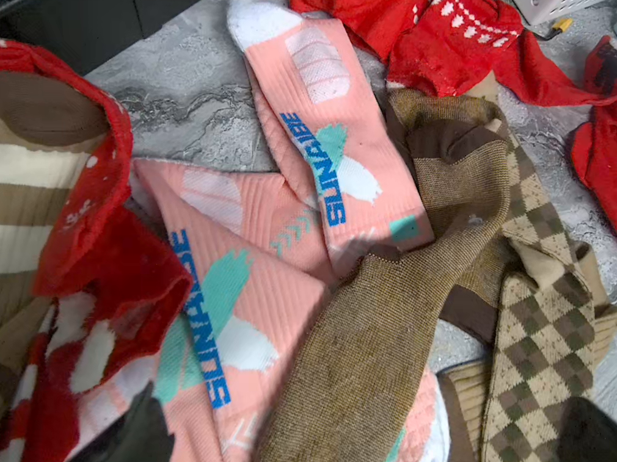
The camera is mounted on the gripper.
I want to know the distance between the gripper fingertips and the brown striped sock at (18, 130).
22.7 cm
